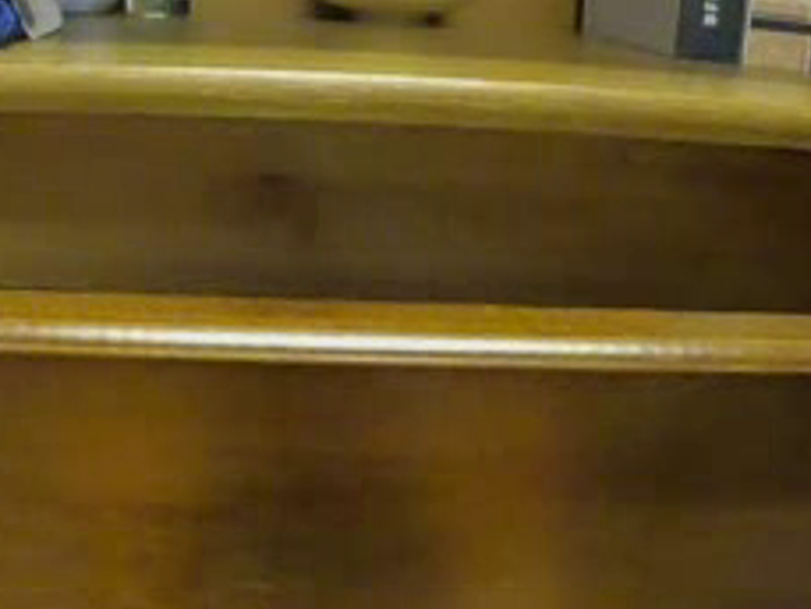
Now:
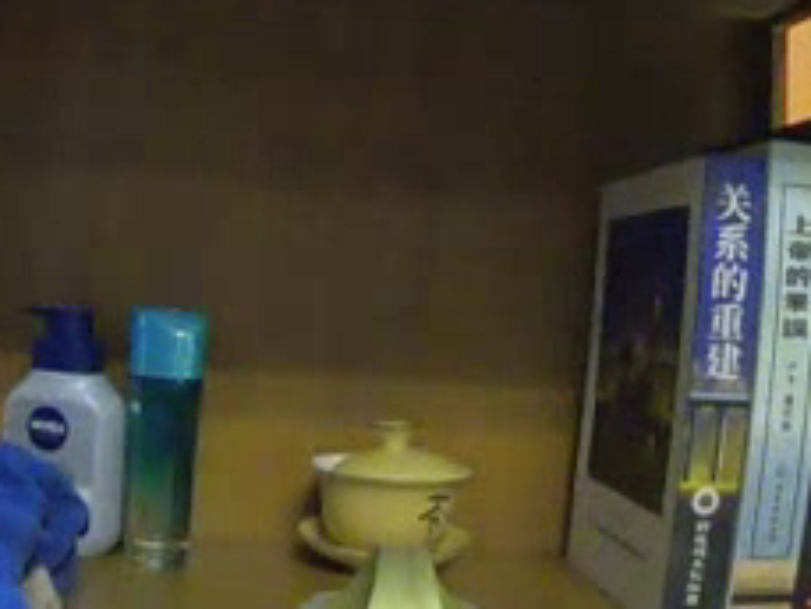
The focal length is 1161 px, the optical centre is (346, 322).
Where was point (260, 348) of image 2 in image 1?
out of view
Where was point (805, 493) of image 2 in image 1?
out of view
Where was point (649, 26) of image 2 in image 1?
out of view
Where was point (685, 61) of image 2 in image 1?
out of view
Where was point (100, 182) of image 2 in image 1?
out of view
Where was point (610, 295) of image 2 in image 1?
out of view
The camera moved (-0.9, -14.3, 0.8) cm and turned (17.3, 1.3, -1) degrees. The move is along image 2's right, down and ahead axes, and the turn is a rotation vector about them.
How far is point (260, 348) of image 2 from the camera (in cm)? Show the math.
In image 1: out of view, so can't triangulate
Depth by eye ≈ 68.5 cm
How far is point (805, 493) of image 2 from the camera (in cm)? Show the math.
In image 1: out of view, so can't triangulate
Depth by eye ≈ 50.8 cm
